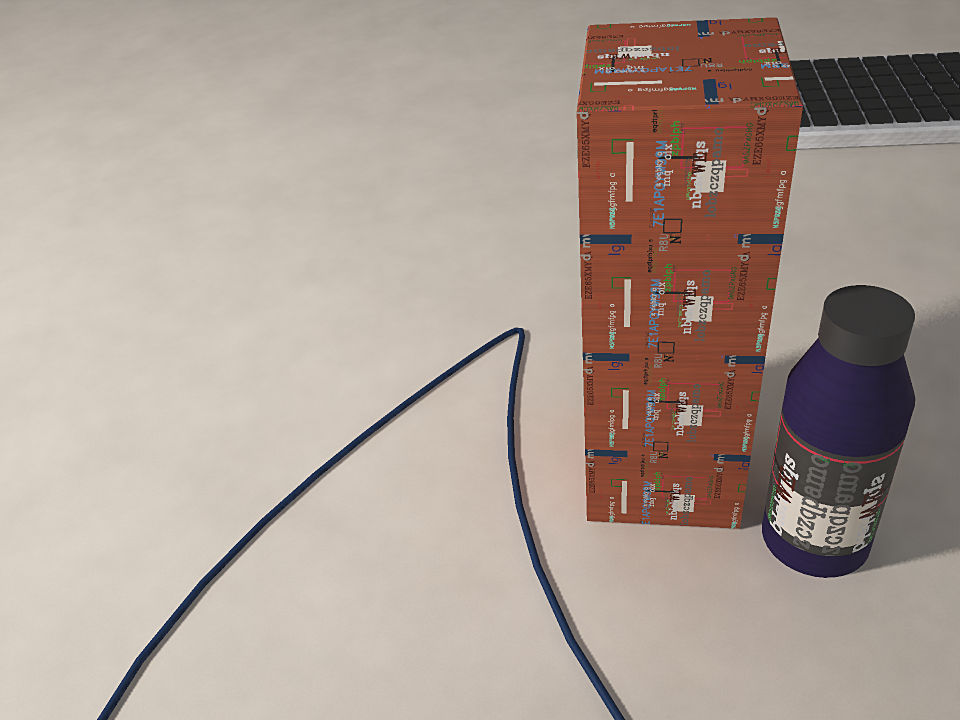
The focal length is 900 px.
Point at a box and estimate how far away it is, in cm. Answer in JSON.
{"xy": [679, 259], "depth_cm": 31.3}
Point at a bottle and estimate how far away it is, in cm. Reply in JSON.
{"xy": [841, 434], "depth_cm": 32.6}
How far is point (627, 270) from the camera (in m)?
0.319
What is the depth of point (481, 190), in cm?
65.2
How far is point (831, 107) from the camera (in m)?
0.662
